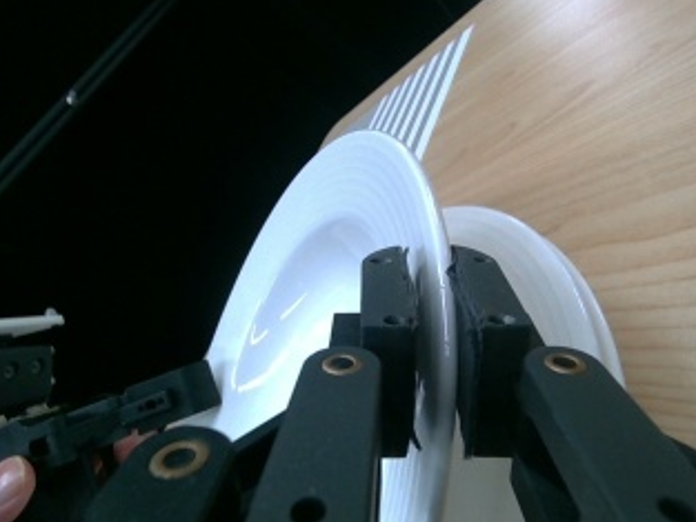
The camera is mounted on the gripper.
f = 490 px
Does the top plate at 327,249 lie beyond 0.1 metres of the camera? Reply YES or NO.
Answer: YES
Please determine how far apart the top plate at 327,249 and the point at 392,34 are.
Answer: 1.289 metres
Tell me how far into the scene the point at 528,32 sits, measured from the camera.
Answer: 0.340 metres
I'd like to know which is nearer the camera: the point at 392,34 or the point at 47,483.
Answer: The point at 47,483
